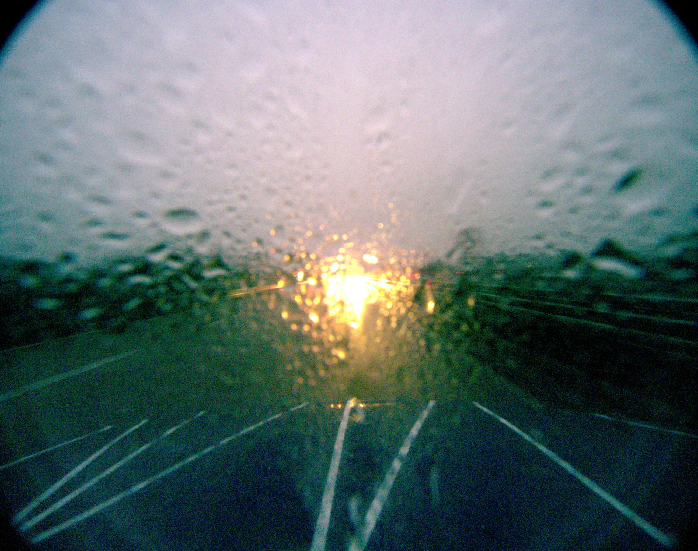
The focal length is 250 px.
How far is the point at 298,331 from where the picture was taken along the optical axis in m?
7.42

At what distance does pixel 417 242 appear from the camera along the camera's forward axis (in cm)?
842

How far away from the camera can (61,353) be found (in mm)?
5928

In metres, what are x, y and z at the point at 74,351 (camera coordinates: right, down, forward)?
(-6.77, 1.80, 6.02)

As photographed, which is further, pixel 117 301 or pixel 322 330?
pixel 117 301

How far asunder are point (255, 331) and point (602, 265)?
46545mm

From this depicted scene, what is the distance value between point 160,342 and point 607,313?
390 inches

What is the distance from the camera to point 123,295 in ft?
42.9

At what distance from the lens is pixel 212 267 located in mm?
25848

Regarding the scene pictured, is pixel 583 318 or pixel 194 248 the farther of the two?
pixel 194 248

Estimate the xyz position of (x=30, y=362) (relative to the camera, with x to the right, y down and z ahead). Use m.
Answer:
(-7.03, 1.84, 5.38)

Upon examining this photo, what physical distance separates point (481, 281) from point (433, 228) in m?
2.27

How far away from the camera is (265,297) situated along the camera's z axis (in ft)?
67.8

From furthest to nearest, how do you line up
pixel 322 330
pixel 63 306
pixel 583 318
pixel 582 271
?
1. pixel 582 271
2. pixel 63 306
3. pixel 322 330
4. pixel 583 318

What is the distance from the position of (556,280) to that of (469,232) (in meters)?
17.8

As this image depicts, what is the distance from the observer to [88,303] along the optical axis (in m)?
12.3

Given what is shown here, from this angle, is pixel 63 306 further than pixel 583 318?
Yes

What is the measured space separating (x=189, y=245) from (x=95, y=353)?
21.2m

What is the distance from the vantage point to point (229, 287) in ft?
68.9

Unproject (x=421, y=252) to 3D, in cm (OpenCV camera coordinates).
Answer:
(242, -87, 836)

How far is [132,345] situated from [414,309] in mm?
9761

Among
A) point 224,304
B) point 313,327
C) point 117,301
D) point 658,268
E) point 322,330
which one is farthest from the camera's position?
point 658,268

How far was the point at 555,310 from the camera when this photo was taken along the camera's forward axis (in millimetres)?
5781
